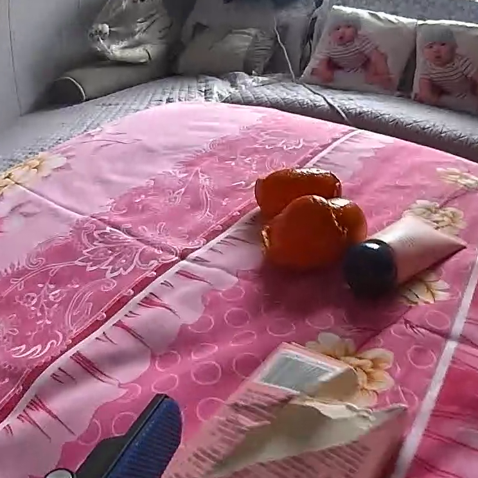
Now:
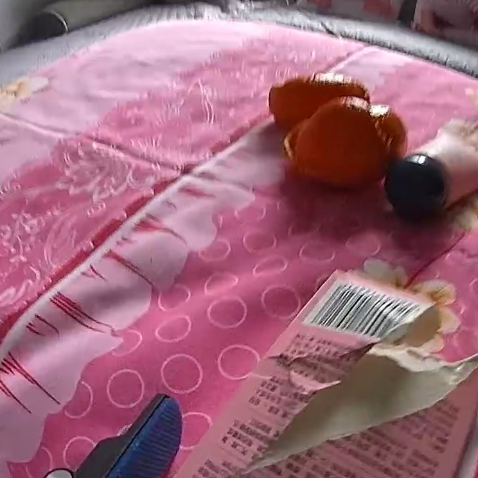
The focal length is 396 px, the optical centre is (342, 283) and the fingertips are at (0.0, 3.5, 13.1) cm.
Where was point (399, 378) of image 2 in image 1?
[319, 422]
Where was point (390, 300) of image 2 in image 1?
[315, 364]
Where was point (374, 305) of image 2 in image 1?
[302, 367]
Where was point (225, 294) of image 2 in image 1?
[206, 359]
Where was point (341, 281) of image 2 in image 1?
[284, 350]
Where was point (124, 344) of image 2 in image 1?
[127, 394]
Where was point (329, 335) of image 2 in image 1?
[267, 389]
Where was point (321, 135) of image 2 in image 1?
[289, 227]
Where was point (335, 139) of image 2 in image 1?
[300, 231]
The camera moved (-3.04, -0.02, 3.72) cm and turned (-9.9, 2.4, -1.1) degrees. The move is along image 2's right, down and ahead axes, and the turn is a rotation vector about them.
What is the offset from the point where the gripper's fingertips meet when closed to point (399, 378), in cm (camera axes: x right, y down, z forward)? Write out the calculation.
In image 1: (319, 422)
Lens distortion: small
Without the rotation = (319, 422) rotated by (9.9, -2.4, 1.1) degrees = (302, 349)
Shift in x = 302 - 399 = -97 px
Pixels from centre = 302 - 342 = -40 px
Depth = (focal length * move right - pixels from centre * move ahead) / shift = (396 * (-3.04) - (-40) * 3.72) / (-97) = (-1203.84 - (-148.8)) / (-97) = -1055.04 / (-97) = 10.9 cm
Right of the camera = (x - centre x) * depth / focal length = (399 - 342) * 10.9 / 396 = 1.6 cm
Down from the camera = (y - centre y) * depth / focal length = (378 - 283) * 10.9 / 396 = 2.6 cm
Offset = (right, down, depth) - fingertips = (1.6, 2.6, 10.9) - (0.0, 3.5, 13.1) = (1.6, -0.9, -2.2) cm
Would the fingertips close on that exact spot? maybe
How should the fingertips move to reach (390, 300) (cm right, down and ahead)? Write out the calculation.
In image 1: (315, 364)
Lens distortion: small
Without the rotation = (315, 364) rotated by (9.9, -2.4, 1.1) degrees = (298, 294)
Shift in x = 298 - 390 = -92 px
Pixels from centre = 298 - 342 = -44 px
Depth = (focal length * move right - pixels from centre * move ahead) / shift = (396 * (-3.04) - (-44) * 3.72) / (-92) = (-1203.84 - (-163.68)) / (-92) = -1040.16 / (-92) = 11.3 cm
Right of the camera = (x - centre x) * depth / focal length = (390 - 342) * 11.3 / 396 = 1.4 cm
Down from the camera = (y - centre y) * depth / focal length = (300 - 283) * 11.3 / 396 = 0.5 cm
Offset = (right, down, depth) - fingertips = (1.4, 0.5, 11.3) - (0.0, 3.5, 13.1) = (1.4, -3.0, -1.8) cm
Would the fingertips close on that exact spot? no
